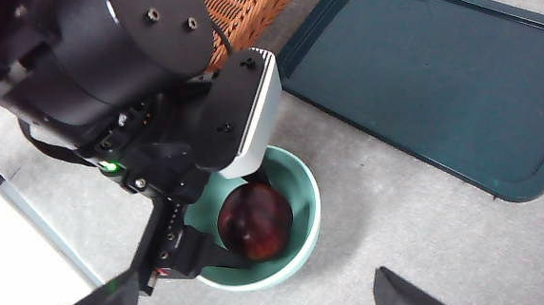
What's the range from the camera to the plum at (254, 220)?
31.2 centimetres

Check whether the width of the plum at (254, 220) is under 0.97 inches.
no

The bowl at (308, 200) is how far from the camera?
32.8 centimetres

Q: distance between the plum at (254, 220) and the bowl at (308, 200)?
4.6 centimetres

